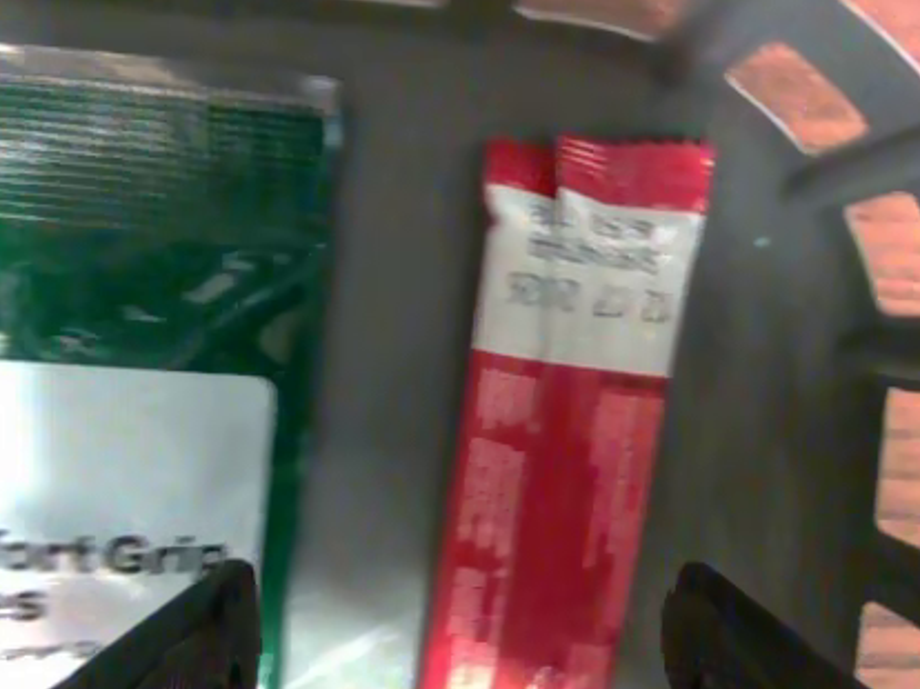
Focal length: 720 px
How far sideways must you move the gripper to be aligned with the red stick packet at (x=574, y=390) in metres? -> Right 0.019 m.
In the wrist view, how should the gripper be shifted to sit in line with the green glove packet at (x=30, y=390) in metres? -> Left 0.060 m, up 0.021 m.
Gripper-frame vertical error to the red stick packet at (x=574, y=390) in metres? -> Up 0.017 m.
